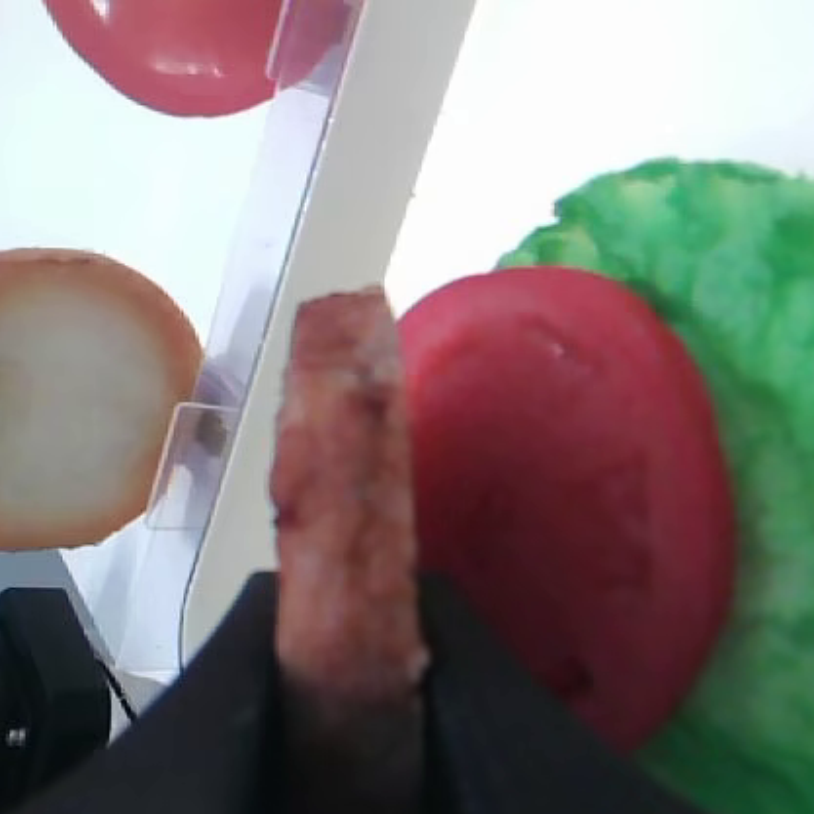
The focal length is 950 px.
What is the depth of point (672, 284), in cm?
14.6
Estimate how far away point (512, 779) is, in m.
0.072
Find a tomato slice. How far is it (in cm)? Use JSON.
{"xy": [578, 508], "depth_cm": 14.2}
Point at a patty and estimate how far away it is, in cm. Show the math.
Pixel: (338, 447)
Opposite edges: (279, 614), (419, 611)
Size in the image = sqrt((419 - 279)**2 + (614 - 611)**2) = 140 px
Actual size ~ 1.4 cm
Depth = focal length * actual size / size in the image = 950 * 1.4 / 140 = 9.5 cm
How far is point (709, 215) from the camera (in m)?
0.142
